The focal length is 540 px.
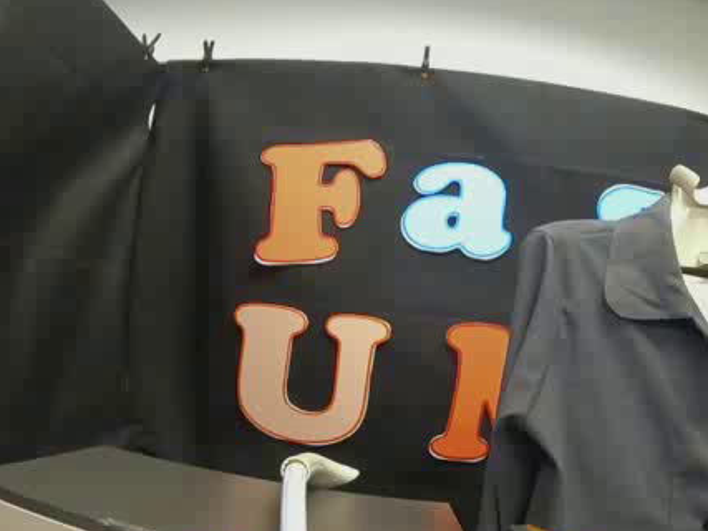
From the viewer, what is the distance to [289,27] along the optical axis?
1.819 meters

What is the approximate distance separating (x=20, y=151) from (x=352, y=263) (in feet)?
2.402

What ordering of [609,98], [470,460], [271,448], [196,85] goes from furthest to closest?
[196,85] → [609,98] → [271,448] → [470,460]

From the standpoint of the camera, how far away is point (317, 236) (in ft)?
3.963

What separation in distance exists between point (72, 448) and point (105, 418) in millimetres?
138

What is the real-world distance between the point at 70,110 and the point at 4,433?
726mm

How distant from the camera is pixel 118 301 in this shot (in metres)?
1.188

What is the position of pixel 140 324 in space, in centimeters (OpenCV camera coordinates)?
(-50.7, 14.9, 120.9)

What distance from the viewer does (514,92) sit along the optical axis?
4.182 ft

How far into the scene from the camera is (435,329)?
1.103 metres

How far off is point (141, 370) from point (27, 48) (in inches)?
33.42

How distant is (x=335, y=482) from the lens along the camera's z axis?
756mm

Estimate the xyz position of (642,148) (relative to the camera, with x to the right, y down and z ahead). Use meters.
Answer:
(0.697, -0.347, 1.174)

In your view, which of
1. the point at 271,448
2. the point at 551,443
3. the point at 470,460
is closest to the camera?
the point at 551,443

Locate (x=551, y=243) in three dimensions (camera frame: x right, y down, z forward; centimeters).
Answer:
(20.8, -3.0, 54.9)

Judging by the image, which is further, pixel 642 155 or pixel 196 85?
pixel 196 85

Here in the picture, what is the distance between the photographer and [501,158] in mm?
1212

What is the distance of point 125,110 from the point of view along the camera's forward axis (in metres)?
1.178

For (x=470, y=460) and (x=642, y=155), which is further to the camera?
(x=642, y=155)

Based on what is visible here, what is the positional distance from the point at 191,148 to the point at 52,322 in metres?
0.611

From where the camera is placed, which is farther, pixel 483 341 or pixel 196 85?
pixel 196 85

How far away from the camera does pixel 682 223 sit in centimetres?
54.2

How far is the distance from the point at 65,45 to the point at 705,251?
115.0cm
